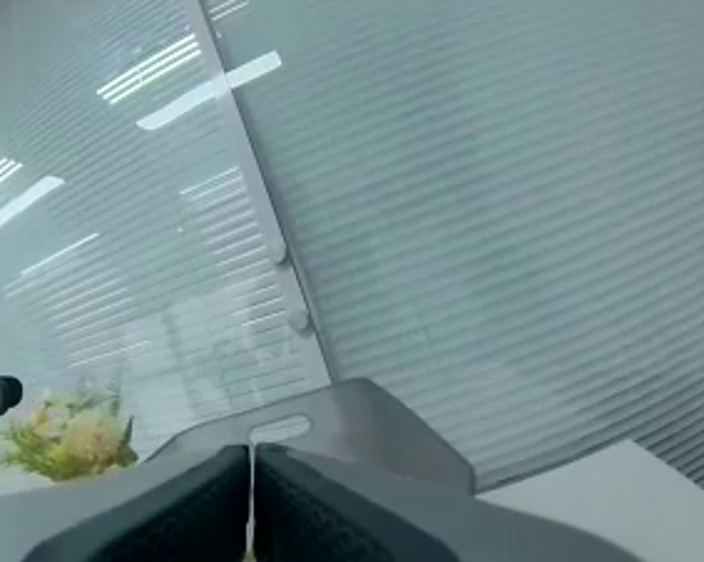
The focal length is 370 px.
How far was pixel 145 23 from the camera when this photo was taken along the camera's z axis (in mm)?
604

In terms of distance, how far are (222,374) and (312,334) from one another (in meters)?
0.171

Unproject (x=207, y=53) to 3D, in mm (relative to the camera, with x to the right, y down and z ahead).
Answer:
(-247, -418, 577)

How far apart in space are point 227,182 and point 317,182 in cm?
15.4

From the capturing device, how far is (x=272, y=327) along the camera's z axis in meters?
0.579

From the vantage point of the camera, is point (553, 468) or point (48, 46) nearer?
point (553, 468)

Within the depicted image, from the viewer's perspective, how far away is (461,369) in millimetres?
557

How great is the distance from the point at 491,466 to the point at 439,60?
2.067 ft

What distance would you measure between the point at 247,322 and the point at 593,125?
2.083 feet

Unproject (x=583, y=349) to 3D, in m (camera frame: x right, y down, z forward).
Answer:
(0.349, 0.103, 0.549)

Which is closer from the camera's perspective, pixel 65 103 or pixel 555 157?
pixel 555 157

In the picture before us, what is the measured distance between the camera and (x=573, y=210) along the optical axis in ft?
1.805

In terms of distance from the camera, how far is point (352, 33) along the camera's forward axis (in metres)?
0.570

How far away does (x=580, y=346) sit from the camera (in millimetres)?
549

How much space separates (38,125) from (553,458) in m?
1.198

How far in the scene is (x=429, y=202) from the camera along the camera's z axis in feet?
1.847

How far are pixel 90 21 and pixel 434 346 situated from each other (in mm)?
1003

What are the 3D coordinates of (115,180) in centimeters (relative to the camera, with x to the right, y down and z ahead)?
(-44.5, -19.3, 60.5)

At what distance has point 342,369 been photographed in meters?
0.567

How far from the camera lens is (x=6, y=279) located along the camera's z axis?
24.76 inches

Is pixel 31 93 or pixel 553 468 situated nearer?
pixel 553 468
